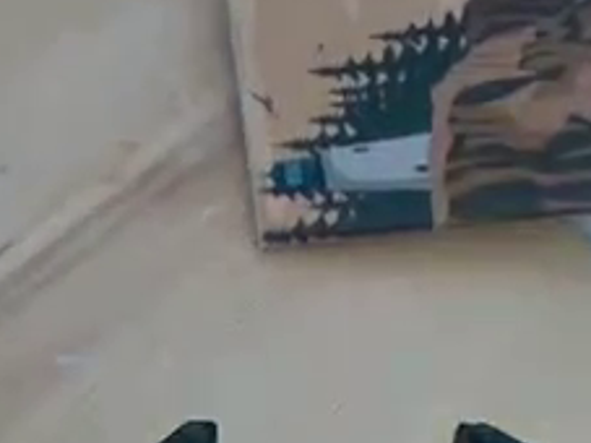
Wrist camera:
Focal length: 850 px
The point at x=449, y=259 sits 0.276 m from the camera.
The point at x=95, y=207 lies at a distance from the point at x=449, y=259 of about 0.114 m.
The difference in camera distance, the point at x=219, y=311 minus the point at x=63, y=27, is -0.047 m.
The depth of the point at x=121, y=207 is 0.261 m.
